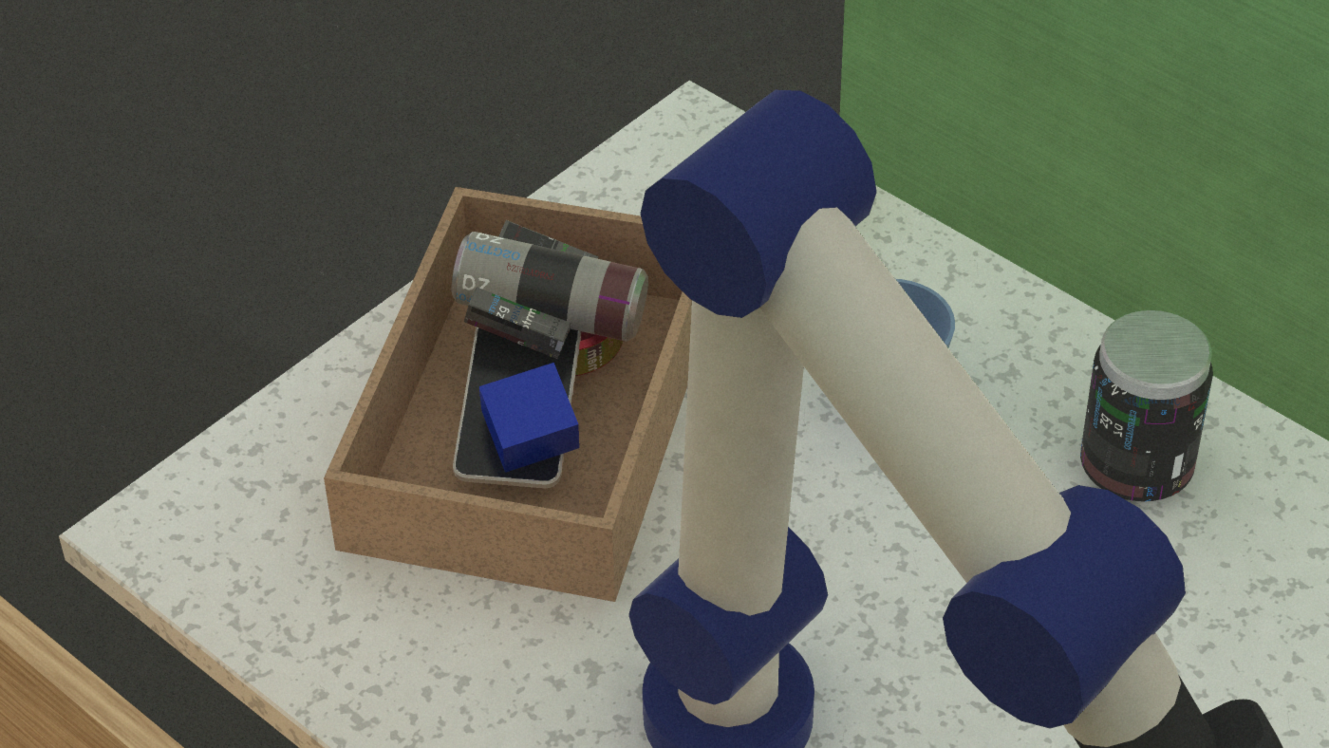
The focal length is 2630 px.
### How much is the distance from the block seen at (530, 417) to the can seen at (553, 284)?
0.4 feet

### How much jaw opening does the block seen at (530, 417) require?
0.2 feet

